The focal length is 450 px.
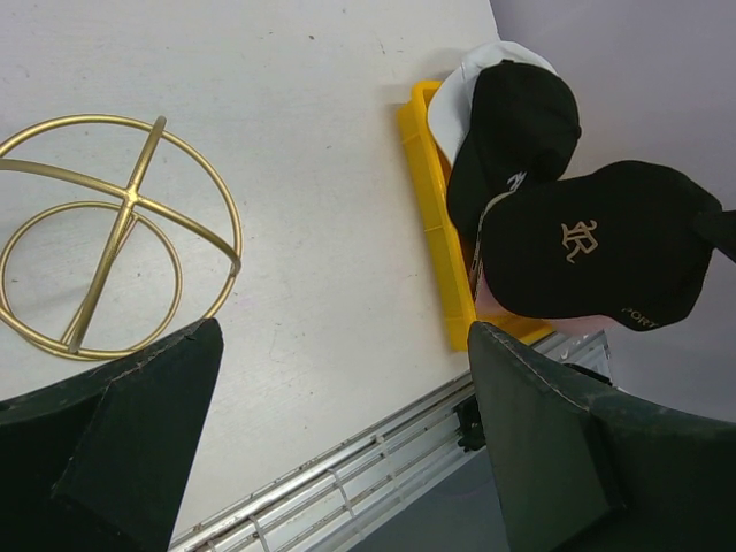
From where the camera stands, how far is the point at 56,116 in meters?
0.40

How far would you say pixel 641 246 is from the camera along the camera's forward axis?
456 millimetres

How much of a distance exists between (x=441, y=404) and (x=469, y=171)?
0.31m

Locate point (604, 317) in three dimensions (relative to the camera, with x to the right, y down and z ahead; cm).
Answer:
(31.3, 4.8, 57.4)

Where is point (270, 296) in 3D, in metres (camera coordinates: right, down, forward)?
(-0.097, 0.017, 0.497)

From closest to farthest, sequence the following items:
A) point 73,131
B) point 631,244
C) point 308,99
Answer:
point 73,131 < point 631,244 < point 308,99

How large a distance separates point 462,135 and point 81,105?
1.386 feet

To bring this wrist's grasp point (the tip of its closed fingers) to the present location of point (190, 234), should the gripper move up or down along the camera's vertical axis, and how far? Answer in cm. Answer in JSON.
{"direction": "up", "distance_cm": 6.4}

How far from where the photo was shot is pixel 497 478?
11.8cm

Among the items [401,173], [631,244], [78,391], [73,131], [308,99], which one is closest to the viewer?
[78,391]

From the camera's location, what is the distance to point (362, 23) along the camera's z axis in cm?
61.1

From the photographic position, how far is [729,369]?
69.6 centimetres

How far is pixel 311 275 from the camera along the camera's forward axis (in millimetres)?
527

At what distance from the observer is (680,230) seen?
43.0 cm

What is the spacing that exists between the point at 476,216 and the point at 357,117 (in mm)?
201

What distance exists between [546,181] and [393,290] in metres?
0.26

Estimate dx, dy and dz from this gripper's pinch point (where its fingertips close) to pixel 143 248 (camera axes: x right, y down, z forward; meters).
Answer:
(-0.202, -0.047, 0.282)

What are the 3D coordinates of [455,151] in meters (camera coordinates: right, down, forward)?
(0.122, -0.163, 0.569)

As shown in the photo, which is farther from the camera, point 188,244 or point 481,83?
point 481,83

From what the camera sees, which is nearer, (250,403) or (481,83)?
(250,403)

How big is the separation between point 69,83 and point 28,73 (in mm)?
31

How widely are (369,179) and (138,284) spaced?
0.31 m

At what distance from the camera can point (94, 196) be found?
1.355ft

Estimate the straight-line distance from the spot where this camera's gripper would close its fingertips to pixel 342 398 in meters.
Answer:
0.40

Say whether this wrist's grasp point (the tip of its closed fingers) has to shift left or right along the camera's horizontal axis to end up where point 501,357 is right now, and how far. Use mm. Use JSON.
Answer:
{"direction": "right", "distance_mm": 41}

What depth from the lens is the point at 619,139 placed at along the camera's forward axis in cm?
72.4

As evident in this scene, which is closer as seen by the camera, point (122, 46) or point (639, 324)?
point (122, 46)
